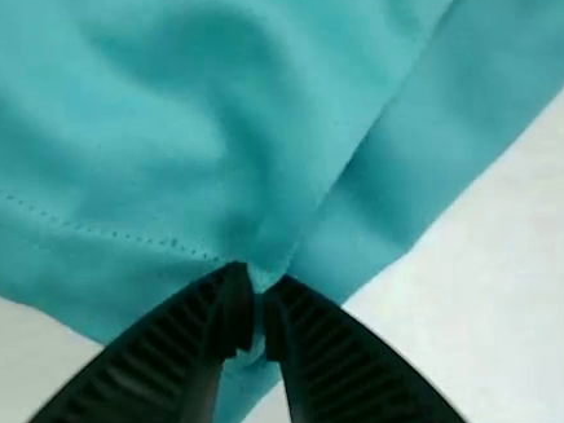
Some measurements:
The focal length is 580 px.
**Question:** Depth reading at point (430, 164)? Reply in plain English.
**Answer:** Relative to the camera, point (430, 164) sits at a depth of 12.3 cm.

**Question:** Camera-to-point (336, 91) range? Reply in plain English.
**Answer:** The distance from the camera to point (336, 91) is 11.7 cm.

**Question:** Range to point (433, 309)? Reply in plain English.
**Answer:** The camera sees point (433, 309) at a depth of 14.4 cm.

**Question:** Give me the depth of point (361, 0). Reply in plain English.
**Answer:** In this image, the depth of point (361, 0) is roughly 11.2 cm.

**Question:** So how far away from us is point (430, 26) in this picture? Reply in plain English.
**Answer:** The picture puts point (430, 26) at a depth of 11.4 cm.

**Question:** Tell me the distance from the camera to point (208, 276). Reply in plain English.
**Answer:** The distance from the camera to point (208, 276) is 12.5 cm.

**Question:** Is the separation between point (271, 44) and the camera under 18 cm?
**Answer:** Yes.

